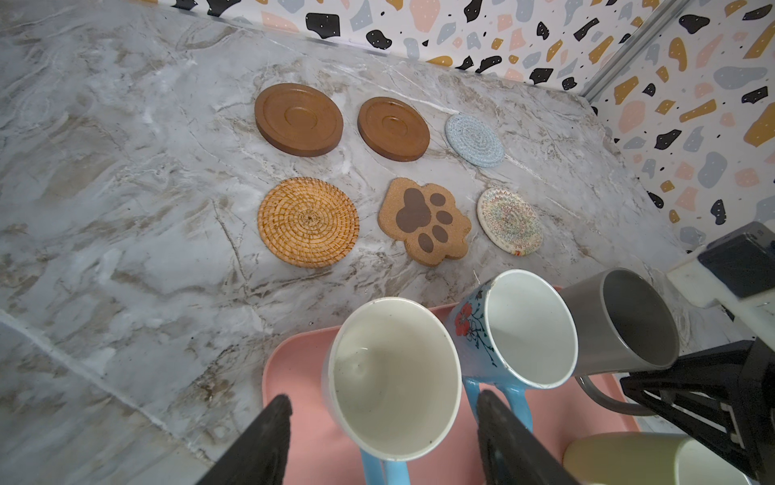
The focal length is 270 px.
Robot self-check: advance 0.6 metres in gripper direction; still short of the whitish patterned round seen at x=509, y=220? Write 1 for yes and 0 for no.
0
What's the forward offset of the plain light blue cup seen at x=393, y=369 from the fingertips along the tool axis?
The forward distance from the fingertips along the tool axis to the plain light blue cup seen at x=393, y=369 is 10.5 centimetres.
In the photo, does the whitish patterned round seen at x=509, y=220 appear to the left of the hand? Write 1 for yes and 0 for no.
0
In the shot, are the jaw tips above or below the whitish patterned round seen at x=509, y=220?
In the shot, the jaw tips are below the whitish patterned round seen at x=509, y=220.
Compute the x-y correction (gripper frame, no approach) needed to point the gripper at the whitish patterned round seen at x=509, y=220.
To line the gripper up with the whitish patterned round seen at x=509, y=220 in its own frame, it should move 18.1 centimetres to the right and 5.0 centimetres down.
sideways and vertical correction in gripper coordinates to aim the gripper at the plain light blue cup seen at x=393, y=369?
To line the gripper up with the plain light blue cup seen at x=393, y=369 in its own frame, it should move 0.9 centimetres to the right and 10.3 centimetres down.
